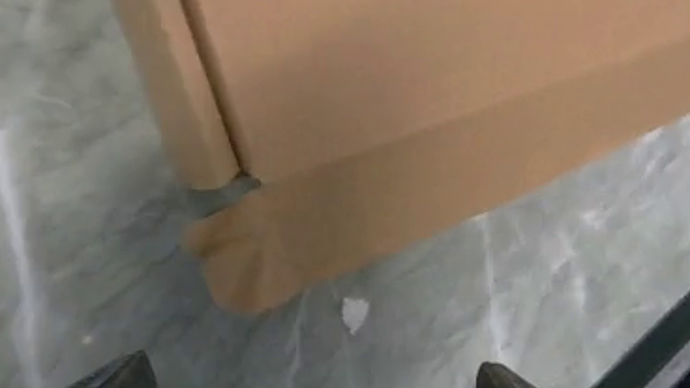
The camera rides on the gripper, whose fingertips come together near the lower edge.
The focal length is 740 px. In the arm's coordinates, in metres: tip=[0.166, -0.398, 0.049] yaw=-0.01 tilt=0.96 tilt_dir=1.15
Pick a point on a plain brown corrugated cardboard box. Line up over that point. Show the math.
Plain brown corrugated cardboard box: at (398, 29)
Going straight down, the gripper lands at: (239, 354)
Offset right in the image ≈ 0.021 m
Offset up in the image ≈ 0.073 m
Image right, in the arm's axes = (cos(yaw), sin(yaw)) = (cos(-0.01), sin(-0.01)) = (1.000, -0.010)
Image up, in the arm's axes = (-sin(yaw), cos(yaw)) = (0.010, 1.000)
Move = offset right · image right + offset up · image up = 0.021 · (1.000, -0.010) + 0.073 · (0.010, 1.000) = (0.022, 0.073) m
Target = tip + move = (0.166, -0.398) + (0.022, 0.073) = (0.188, -0.325) m
Length of the move = √(0.022² + 0.073²) = 0.076 m
Lined up before the move (within 0.02 m)? 0.076 ≥ 0.02, so no
